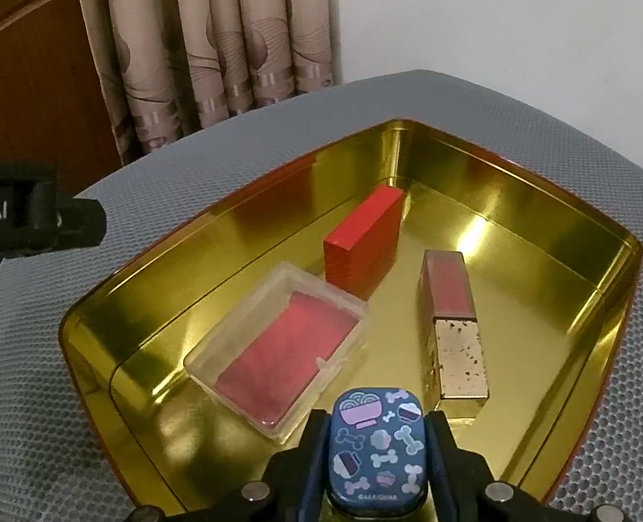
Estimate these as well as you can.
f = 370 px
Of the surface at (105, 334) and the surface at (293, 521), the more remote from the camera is the surface at (105, 334).
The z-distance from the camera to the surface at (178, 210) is 283 mm.
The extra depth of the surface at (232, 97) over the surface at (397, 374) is 508 mm.
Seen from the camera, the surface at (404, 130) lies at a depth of 239 mm.
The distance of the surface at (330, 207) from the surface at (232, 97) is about 549 mm.
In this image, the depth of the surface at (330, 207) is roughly 244 mm.
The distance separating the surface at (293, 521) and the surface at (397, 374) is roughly 108 mm.
